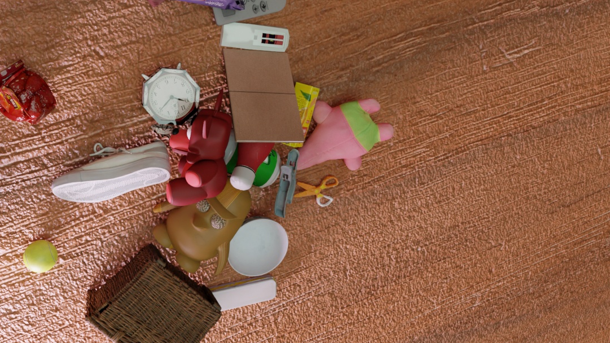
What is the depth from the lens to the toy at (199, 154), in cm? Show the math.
Opposite edges: (221, 90), (210, 198)
Real size across the view ≈ 20.5 cm
Size in pixels = √((221 - 210)² + (198 - 90)²) = 109 px
Focal length ≈ 520 px
Depth = focal length × real size / size in pixels = 520 × 20.5 / 109 = 97.8 cm
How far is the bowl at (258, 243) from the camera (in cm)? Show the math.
Opposite edges: (229, 247), (288, 247)
Real size across the view ≈ 13.4 cm
Size in pixels = 288 - 229 = 59 px
Depth = focal length × real size / size in pixels = 520 × 13.4 / 59 = 118.1 cm
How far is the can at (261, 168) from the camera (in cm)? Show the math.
Opposite edges: (233, 131), (272, 183)
Real size across the view ≈ 14.0 cm
Size in pixels = √((272 - 233)² + (183 - 131)²) = 65 px
Depth = focal length × real size / size in pixels = 520 × 14.0 / 65 = 112.0 cm
